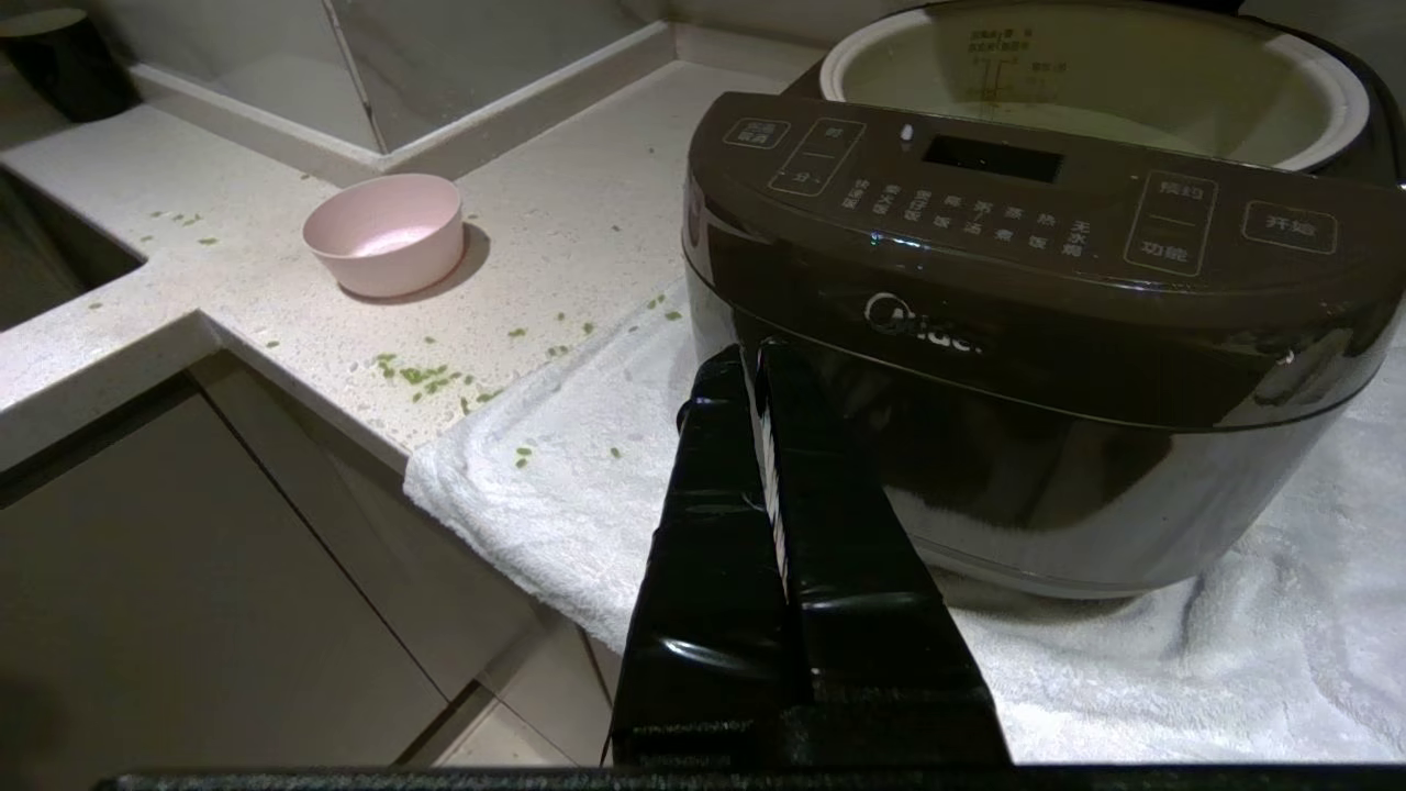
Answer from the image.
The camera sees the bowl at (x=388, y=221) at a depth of 58.7 cm.
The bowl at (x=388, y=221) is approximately 12.0 cm in width.
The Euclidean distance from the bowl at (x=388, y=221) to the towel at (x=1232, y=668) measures 62.1 cm.
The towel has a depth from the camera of 29.7 cm.
